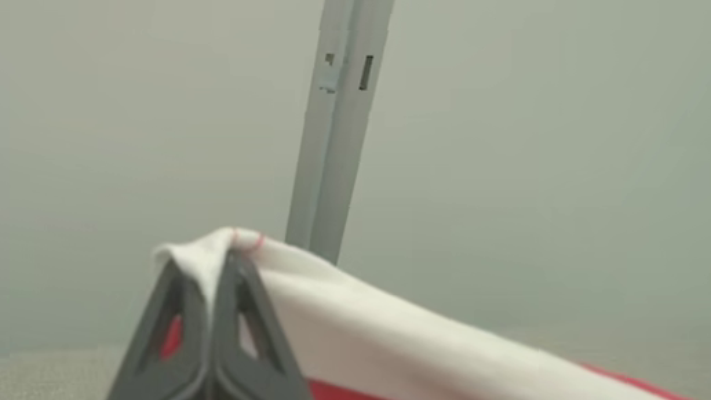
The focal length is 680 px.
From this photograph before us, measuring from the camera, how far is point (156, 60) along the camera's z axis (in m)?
0.578

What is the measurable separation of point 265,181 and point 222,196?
0.150ft

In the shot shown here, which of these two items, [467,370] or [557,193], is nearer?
[467,370]

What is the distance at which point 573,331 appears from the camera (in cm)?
52.8

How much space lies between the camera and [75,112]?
21.99 inches

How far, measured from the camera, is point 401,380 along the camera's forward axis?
0.370ft

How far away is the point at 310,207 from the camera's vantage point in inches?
28.03

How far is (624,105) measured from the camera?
2.791ft

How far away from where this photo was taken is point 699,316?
598mm

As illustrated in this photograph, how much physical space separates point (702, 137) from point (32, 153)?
2.548ft

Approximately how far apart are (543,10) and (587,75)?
0.100 m

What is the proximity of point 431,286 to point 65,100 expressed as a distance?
18.78 inches

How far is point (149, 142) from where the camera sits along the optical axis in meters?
0.601

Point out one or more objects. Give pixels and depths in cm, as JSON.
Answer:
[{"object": "metal post", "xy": [358, 0], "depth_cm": 65.7}]

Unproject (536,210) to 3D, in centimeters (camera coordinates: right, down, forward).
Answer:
(20.3, 1.3, 85.6)

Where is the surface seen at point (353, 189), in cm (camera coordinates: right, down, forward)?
(-0.4, -1.1, 73.4)
